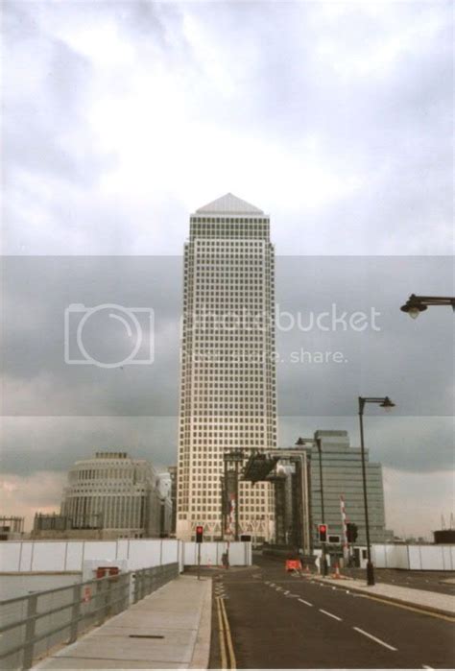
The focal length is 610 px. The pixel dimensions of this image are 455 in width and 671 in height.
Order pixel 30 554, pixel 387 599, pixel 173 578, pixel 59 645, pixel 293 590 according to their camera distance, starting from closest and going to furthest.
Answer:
pixel 59 645 < pixel 387 599 < pixel 293 590 < pixel 173 578 < pixel 30 554

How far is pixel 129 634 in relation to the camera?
1419cm

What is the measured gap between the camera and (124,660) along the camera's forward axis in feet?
35.8

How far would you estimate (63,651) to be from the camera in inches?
454

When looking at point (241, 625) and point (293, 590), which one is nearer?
point (241, 625)

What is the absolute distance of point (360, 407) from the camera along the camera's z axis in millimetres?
36656

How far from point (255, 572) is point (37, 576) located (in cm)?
2333

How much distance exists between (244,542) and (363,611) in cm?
4895

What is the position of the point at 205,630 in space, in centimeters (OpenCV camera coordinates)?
(-54, 738, 1536)

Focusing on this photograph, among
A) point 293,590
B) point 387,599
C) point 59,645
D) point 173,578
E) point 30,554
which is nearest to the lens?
point 59,645

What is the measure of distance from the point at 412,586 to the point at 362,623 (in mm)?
20104

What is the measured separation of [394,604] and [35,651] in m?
16.2

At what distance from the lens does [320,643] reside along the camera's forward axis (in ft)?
46.2

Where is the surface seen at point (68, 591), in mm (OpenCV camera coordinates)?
(-3438, 5547, 13266)

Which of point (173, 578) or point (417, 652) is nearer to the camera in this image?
point (417, 652)

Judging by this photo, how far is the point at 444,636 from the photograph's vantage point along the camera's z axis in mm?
15156

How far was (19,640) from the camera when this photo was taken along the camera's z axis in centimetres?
1005

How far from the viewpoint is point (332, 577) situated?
44.3 metres

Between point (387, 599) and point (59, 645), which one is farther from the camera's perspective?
point (387, 599)

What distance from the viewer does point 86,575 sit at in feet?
74.4

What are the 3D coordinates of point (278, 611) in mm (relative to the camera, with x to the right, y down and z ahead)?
(1830, 9817, 21844)

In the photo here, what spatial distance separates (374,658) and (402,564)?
53.3m

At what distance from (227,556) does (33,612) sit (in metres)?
55.0
